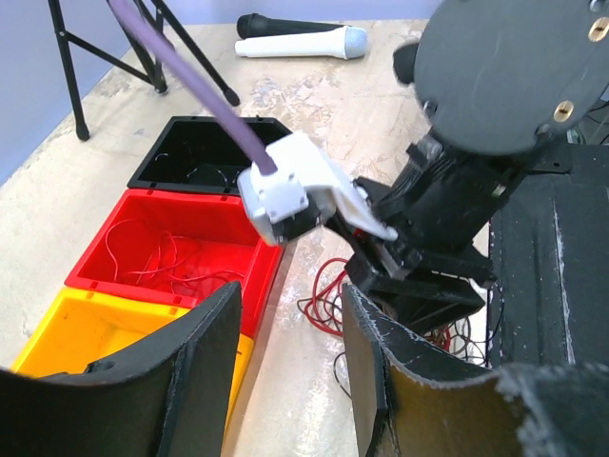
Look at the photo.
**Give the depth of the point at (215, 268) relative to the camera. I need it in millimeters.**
About 417 millimeters.

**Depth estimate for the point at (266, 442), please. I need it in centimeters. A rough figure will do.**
About 31 centimeters.

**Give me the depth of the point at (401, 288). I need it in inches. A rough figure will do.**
About 8 inches.

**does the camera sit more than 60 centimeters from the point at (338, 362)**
No.

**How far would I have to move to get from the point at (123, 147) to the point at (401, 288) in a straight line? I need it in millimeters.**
About 535 millimeters.

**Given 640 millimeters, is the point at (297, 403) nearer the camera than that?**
Yes.

